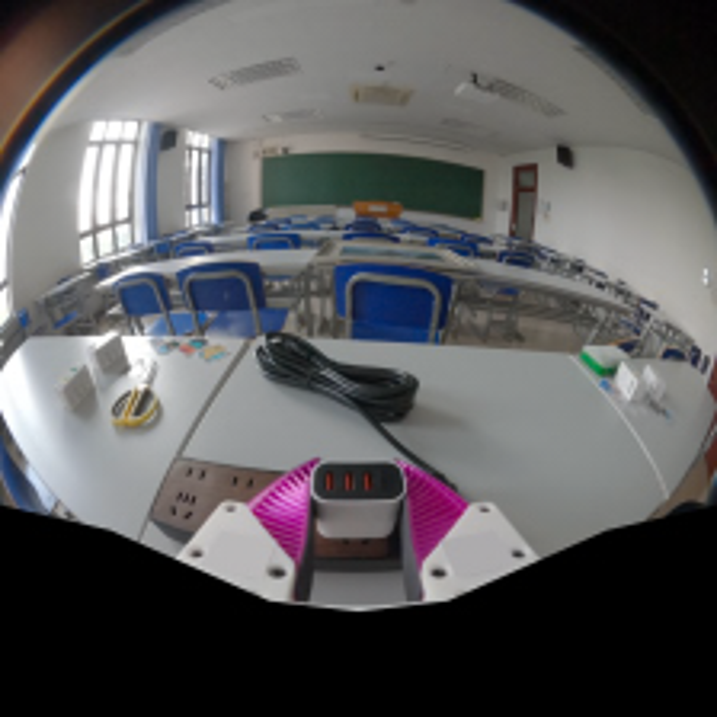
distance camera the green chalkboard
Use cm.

549.3 cm

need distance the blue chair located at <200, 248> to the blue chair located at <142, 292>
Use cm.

86.5 cm

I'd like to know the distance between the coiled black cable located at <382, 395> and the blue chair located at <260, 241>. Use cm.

189.3 cm

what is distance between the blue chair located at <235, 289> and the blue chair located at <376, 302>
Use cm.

53.4 cm

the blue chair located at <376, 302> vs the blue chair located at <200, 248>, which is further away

The blue chair located at <200, 248>

